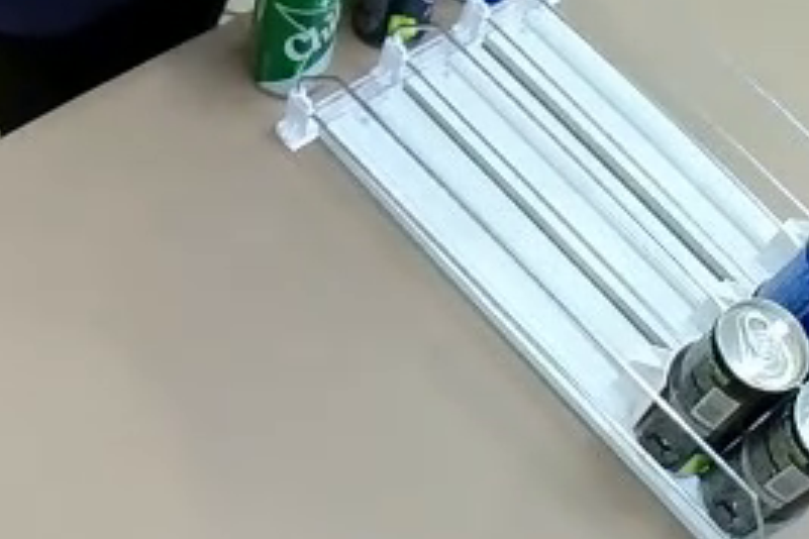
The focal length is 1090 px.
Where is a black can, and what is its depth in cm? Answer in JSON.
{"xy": [752, 352], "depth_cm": 52.8}
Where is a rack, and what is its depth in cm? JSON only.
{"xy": [571, 198], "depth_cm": 69.5}
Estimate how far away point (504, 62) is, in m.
0.734
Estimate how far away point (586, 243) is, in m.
0.683
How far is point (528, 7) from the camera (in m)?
0.763
